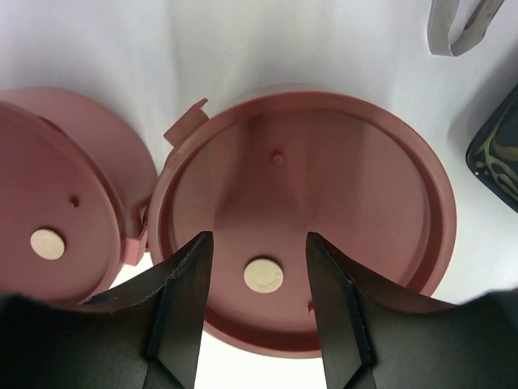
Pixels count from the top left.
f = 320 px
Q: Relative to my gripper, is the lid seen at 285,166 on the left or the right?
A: Hmm, right.
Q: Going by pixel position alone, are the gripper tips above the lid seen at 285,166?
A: Nope.
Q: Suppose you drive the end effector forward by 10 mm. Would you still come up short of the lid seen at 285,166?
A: Yep.
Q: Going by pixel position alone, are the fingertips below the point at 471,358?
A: Nope.
